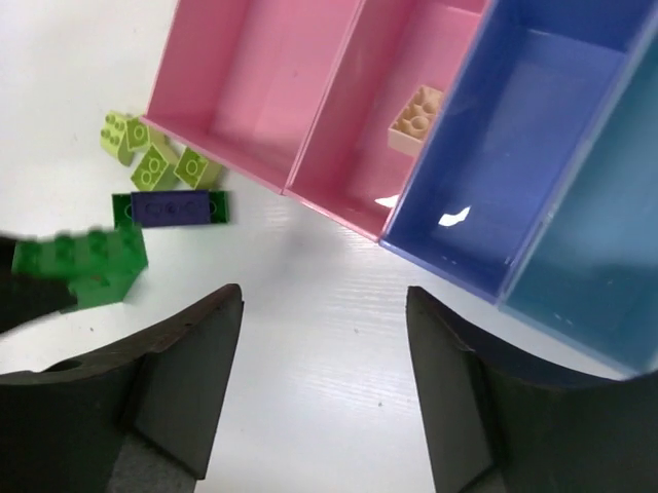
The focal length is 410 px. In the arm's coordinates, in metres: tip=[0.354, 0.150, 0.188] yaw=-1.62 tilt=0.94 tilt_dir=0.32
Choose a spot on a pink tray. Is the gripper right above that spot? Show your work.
Pink tray: at (286, 89)
Where the gripper would land: (432, 265)
Gap right in the image ≈ -0.124 m
Gap up in the image ≈ 0.147 m
Image right, in the arm's axes = (cos(yaw), sin(yaw)) = (cos(-1.62), sin(-1.62)) = (-0.049, -0.999)
Image up, in the arm's axes = (-sin(yaw), cos(yaw)) = (0.999, -0.049)
Move = gap right × image right + gap up × image up = -0.124 × (-0.049, -0.999) + 0.147 × (0.999, -0.049) = (0.153, 0.117) m
New position = tip + move = (0.354, 0.150) + (0.153, 0.117) = (0.507, 0.267) m
Distance to move = √(0.153² + 0.117²) = 0.193 m
Lined up (within 0.02 m)? 0.193 ≥ 0.02, so no
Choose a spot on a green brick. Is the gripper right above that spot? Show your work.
Green brick: at (154, 175)
Where the gripper would land: (432, 265)
Gap right in the image ≈ -0.266 m
Gap up in the image ≈ 0.081 m
Image right, in the arm's axes = (cos(yaw), sin(yaw)) = (cos(-1.62), sin(-1.62)) = (-0.049, -0.999)
Image up, in the arm's axes = (-sin(yaw), cos(yaw)) = (0.999, -0.049)
Move = gap right × image right + gap up × image up = -0.266 × (-0.049, -0.999) + 0.081 × (0.999, -0.049) = (0.094, 0.262) m
New position = tip + move = (0.354, 0.150) + (0.094, 0.262) = (0.448, 0.412) m
Distance to move = √(0.094² + 0.262²) = 0.278 m
Lined up (within 0.02 m)? 0.278 ≥ 0.02, so no
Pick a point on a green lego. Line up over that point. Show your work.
Green lego: at (115, 128)
Where the gripper would land: (432, 265)
Gap right in the image ≈ -0.315 m
Gap up in the image ≈ 0.130 m
Image right, in the arm's axes = (cos(yaw), sin(yaw)) = (cos(-1.62), sin(-1.62)) = (-0.049, -0.999)
Image up, in the arm's axes = (-sin(yaw), cos(yaw)) = (0.999, -0.049)
Move = gap right × image right + gap up × image up = -0.315 × (-0.049, -0.999) + 0.130 × (0.999, -0.049) = (0.145, 0.308) m
New position = tip + move = (0.354, 0.150) + (0.145, 0.308) = (0.499, 0.458) m
Distance to move = √(0.145² + 0.308²) = 0.340 m
Lined up before moving (within 0.02 m)? 0.340 ≥ 0.02, so no
